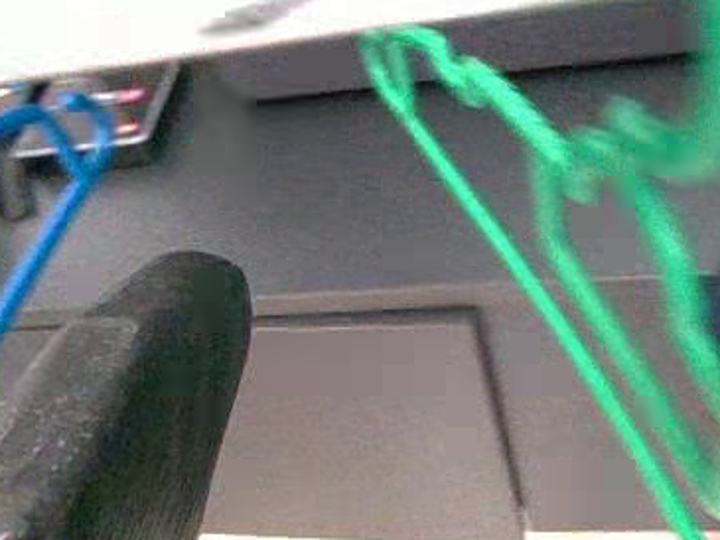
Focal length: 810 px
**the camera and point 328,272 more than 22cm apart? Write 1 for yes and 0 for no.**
1

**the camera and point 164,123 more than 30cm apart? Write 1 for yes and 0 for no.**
1

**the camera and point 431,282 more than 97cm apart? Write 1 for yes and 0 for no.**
0

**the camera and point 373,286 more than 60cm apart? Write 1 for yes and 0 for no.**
0

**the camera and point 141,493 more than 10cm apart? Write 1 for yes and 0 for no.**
0

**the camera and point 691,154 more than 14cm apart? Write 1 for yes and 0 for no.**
0

